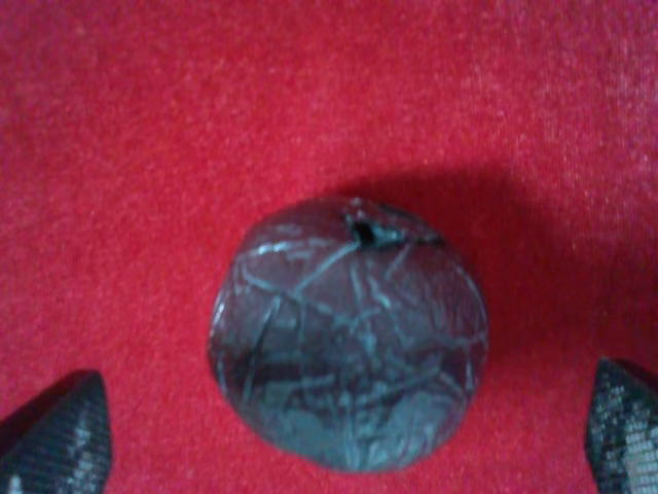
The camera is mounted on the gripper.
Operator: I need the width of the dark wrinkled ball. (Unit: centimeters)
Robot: 5.3
